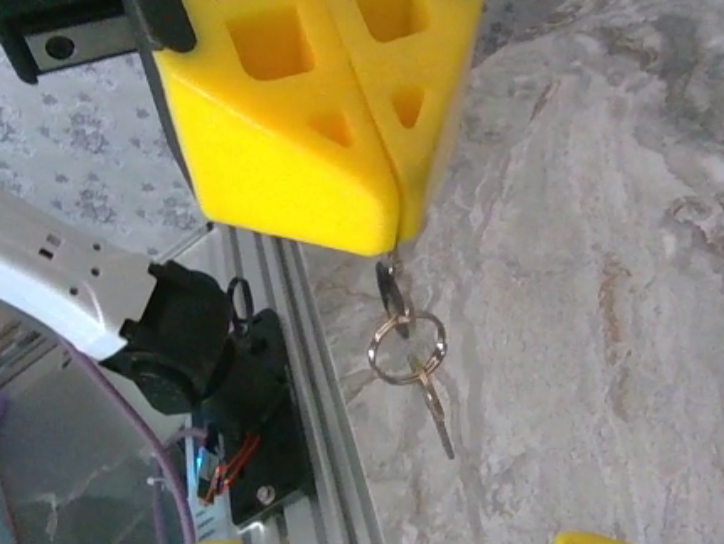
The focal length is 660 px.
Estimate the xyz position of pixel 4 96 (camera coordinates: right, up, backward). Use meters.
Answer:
(-0.342, 0.167, -0.653)

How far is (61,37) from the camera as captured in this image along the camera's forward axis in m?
0.147

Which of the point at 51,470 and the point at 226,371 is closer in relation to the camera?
the point at 226,371

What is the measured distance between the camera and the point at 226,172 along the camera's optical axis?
101mm

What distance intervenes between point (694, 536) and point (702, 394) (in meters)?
0.078

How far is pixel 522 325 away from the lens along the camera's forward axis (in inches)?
17.48

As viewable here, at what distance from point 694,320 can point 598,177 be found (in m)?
0.149

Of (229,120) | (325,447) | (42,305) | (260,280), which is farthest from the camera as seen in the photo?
(260,280)

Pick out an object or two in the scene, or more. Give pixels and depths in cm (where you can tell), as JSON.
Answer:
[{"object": "key", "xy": [393, 298]}, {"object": "ring", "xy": [406, 346]}, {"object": "worktop", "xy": [692, 251], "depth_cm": 40.4}]

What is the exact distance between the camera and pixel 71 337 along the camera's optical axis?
0.422 metres

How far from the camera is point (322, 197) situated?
9.7 cm

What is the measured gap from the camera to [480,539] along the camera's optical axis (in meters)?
0.369

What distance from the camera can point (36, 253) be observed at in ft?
1.317

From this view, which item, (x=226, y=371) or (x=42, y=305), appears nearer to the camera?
(x=42, y=305)

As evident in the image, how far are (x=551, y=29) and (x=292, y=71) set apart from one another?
60.1 cm

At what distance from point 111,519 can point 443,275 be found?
1.165 feet

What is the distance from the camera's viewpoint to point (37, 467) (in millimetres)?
678

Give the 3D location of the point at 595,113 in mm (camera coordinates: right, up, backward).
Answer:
(188, 127, -531)
